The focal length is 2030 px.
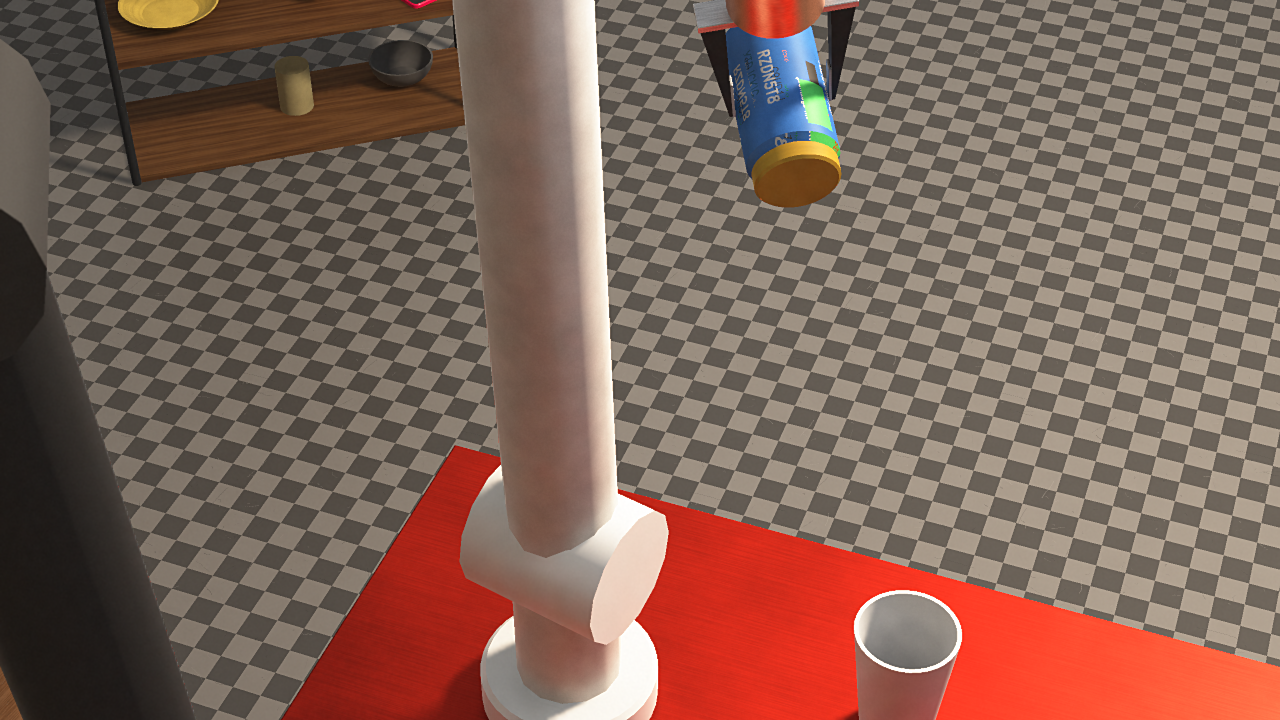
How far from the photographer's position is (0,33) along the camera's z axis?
3.426 m

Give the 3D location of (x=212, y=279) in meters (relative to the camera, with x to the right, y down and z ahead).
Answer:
(-0.619, -0.117, 2.943)

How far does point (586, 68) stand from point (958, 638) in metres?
0.527

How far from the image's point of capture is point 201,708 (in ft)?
7.750

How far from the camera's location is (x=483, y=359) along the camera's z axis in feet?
9.231

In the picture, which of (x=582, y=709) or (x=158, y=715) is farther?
(x=582, y=709)

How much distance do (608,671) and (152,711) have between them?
23.34 inches

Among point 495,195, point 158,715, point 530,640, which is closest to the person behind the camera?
point 158,715

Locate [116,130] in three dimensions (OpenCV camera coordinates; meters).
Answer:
(-0.829, -0.363, 3.218)

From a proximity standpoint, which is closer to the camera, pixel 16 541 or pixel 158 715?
pixel 16 541

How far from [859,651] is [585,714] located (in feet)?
0.657

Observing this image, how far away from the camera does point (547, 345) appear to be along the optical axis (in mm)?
1208

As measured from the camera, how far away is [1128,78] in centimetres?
332.5

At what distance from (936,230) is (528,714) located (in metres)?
1.729

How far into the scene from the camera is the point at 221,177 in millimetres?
3126

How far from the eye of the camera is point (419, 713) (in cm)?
148.4

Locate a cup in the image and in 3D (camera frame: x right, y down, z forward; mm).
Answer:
(904, 644), at (190, 204, 1458)

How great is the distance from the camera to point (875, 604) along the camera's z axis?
1.427 meters
